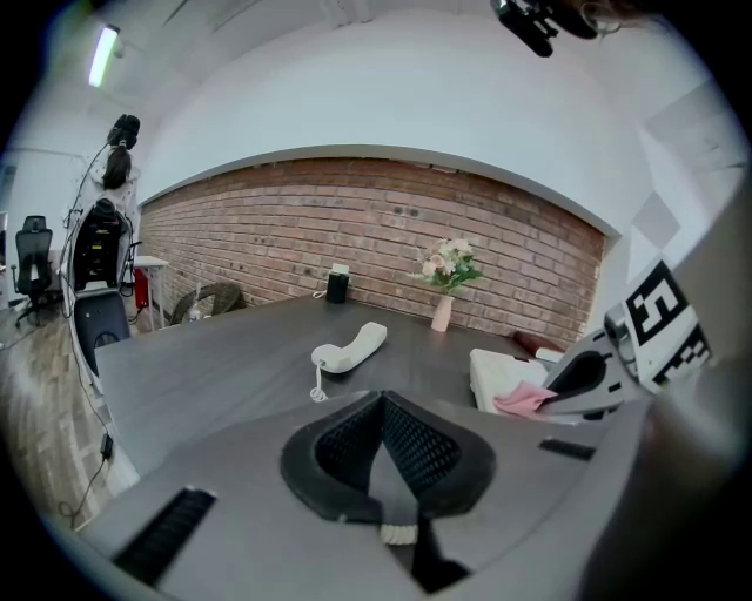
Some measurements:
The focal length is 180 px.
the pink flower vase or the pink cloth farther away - The pink flower vase
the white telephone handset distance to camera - 9 in
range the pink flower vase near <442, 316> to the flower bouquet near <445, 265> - 8 in
